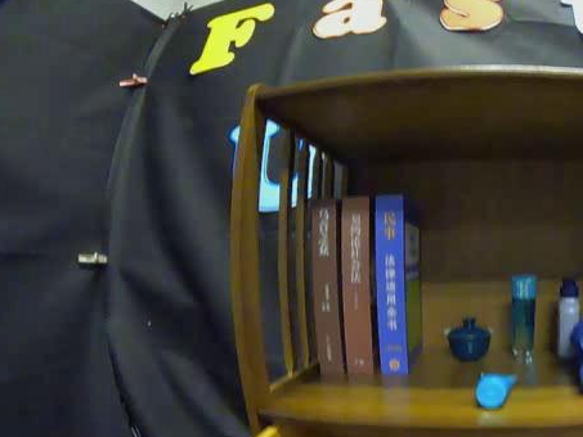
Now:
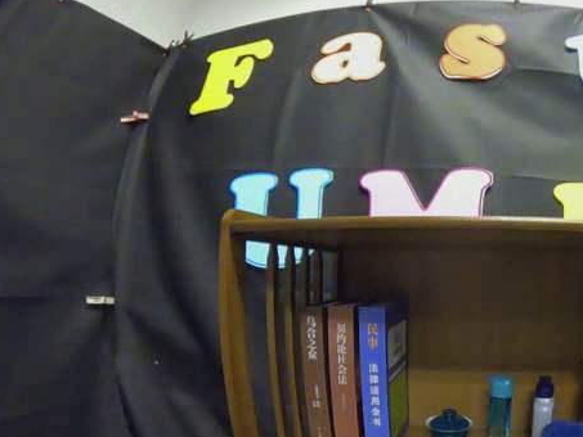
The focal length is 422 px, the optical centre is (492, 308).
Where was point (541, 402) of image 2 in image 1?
[566, 303]
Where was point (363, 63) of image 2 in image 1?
[365, 19]
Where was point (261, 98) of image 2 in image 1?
[263, 54]
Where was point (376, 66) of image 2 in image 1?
[378, 20]
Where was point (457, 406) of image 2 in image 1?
[476, 316]
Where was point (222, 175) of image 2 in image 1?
[221, 126]
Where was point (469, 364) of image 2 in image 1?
[485, 275]
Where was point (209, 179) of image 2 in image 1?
[208, 131]
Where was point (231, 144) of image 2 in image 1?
[231, 97]
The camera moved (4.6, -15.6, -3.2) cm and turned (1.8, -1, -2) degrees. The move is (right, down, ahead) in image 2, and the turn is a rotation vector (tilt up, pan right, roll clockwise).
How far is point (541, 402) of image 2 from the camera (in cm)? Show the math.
In image 1: (566, 303)
Lens distortion: too large to triangulate
Estimated depth ~ 65.5 cm
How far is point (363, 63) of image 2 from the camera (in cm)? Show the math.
In image 1: (365, 19)
Lens distortion: too large to triangulate
Estimated depth ~ 101.8 cm
